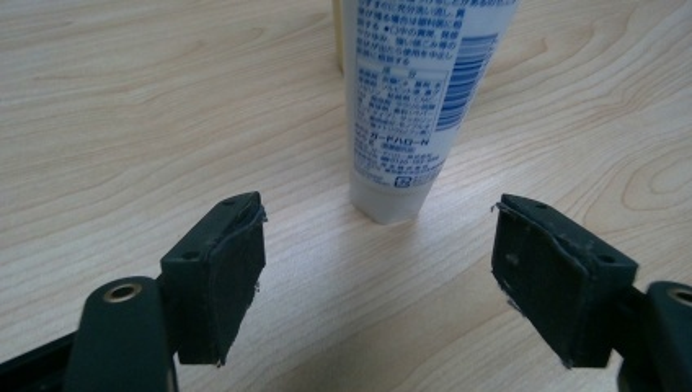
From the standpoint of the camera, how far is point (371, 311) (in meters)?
0.141

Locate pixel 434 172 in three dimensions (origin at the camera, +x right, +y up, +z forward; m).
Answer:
(0.034, 0.009, 0.138)

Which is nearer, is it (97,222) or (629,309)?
(629,309)

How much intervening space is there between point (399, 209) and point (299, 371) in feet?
0.245

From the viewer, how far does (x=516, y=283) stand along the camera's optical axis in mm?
87

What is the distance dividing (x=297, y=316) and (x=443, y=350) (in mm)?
57

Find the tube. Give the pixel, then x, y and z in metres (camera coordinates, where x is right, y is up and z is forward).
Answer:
(412,106), at (0.020, 0.027, 0.109)

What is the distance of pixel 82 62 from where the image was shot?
0.718 ft

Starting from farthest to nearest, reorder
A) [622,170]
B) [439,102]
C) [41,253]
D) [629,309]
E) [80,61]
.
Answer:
[80,61] > [622,170] > [41,253] > [439,102] > [629,309]

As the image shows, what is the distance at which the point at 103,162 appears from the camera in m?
0.176

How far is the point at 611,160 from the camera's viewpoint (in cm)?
19.3

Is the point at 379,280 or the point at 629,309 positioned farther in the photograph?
the point at 379,280

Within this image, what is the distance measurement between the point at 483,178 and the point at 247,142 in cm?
12.5

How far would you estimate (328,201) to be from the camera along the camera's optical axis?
0.170 metres

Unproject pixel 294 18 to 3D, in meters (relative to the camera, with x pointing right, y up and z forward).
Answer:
(-0.038, 0.131, 0.259)

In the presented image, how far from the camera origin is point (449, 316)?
14.1 cm

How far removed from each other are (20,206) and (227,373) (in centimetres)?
12.5

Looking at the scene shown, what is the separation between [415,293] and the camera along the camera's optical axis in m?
0.146
